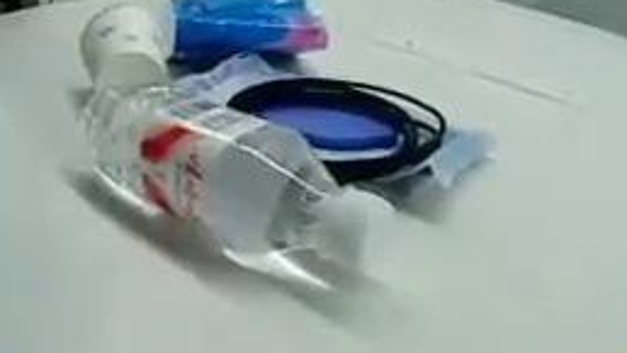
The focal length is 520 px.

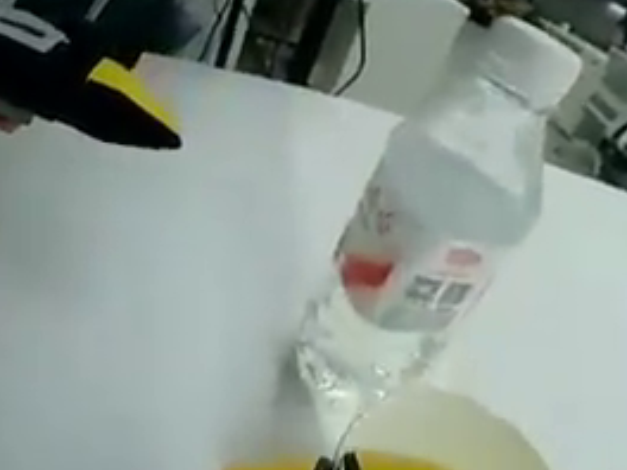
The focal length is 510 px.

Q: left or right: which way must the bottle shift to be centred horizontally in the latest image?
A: left
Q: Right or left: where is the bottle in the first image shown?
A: left
